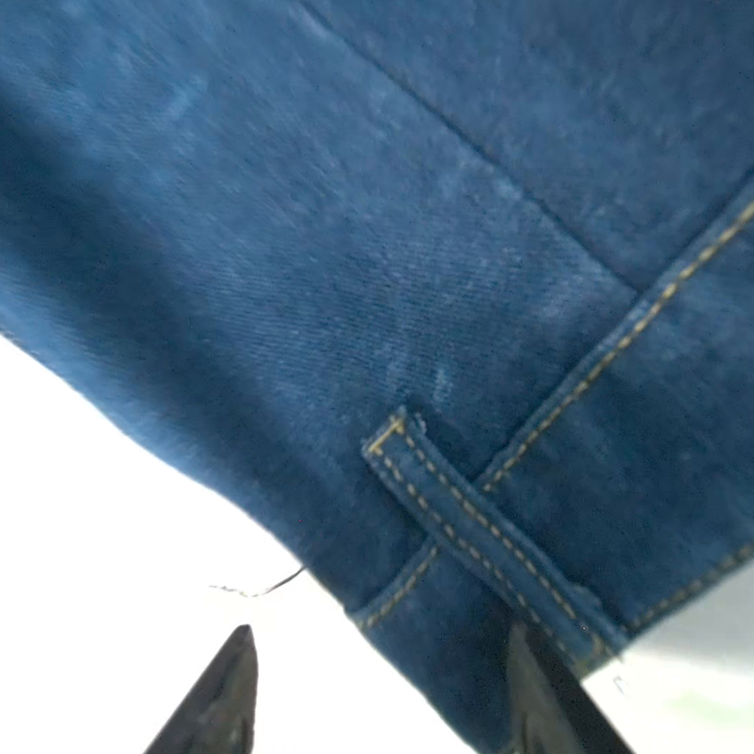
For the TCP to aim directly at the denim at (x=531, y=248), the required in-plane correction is 3.1 centimetres to the right and 6.7 centimetres up.
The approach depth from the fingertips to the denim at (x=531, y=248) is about 2.8 centimetres.
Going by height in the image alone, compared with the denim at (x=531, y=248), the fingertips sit lower.
